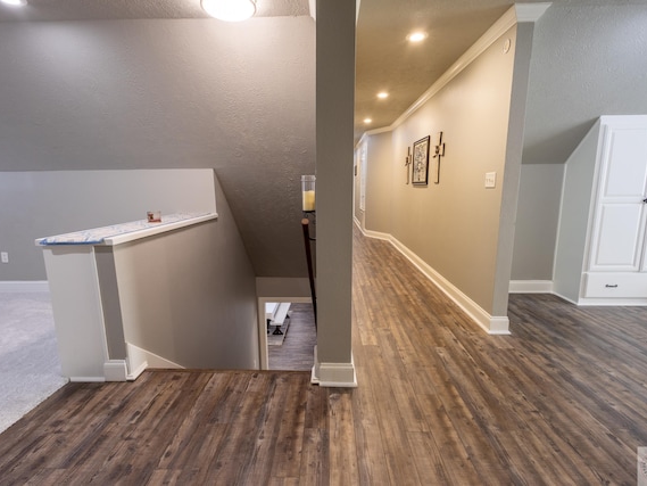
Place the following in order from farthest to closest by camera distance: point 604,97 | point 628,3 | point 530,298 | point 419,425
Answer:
point 530,298
point 604,97
point 628,3
point 419,425

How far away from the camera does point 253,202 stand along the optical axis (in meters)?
3.63

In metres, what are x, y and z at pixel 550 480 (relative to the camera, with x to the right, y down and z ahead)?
(0.91, 0.95, 1.27)

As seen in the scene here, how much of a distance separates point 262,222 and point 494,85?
278cm

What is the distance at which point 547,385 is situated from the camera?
6.19 feet

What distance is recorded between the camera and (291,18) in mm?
2142

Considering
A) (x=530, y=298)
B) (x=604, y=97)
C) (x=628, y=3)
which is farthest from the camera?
(x=530, y=298)

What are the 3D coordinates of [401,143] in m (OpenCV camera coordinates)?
(1.32, -1.67, 5.29)

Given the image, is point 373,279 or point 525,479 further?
point 373,279

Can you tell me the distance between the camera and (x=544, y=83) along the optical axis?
2.65 metres

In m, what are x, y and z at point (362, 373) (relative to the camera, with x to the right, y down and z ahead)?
(0.25, 0.84, 2.00)

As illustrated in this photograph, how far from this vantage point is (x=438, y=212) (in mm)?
3650

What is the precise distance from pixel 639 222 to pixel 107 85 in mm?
4855

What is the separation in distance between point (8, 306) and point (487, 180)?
15.4ft

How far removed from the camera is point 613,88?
2687 millimetres

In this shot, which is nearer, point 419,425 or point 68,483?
point 68,483

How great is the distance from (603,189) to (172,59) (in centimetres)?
389

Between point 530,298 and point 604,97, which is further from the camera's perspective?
point 530,298

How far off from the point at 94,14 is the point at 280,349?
21.4 ft

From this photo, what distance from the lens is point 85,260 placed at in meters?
1.75

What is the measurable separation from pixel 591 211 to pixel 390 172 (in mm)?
3394

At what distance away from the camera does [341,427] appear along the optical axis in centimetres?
154

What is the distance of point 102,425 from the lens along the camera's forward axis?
1.53m
